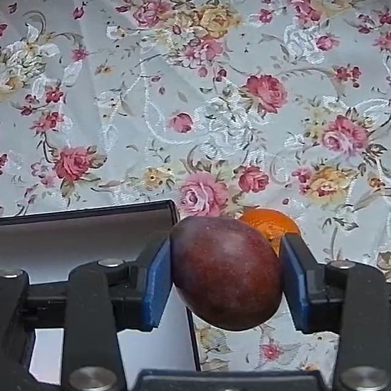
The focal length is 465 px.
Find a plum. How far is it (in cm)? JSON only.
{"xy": [225, 272], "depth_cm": 12.1}
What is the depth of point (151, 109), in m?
0.285
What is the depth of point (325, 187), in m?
0.268
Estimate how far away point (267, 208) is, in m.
0.264
